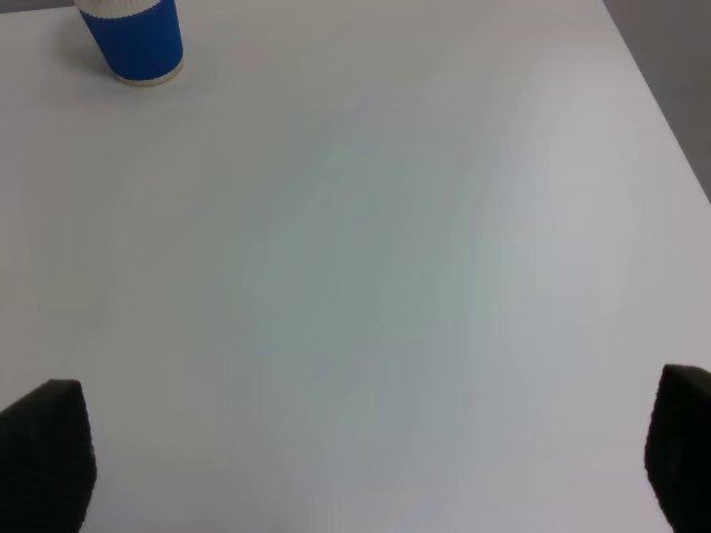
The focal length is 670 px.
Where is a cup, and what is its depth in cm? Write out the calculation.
Position in the image: (130, 38)
Edges: (96, 42), (181, 42)
Apparent span = 181 - 96 = 85 px
Actual span ~ 6.0 cm
Depth = focal length * actual span / apparent span = 670 * 6.0 / 85 = 47.3 cm
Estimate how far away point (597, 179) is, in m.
0.432
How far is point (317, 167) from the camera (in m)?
0.452
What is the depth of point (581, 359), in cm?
35.2
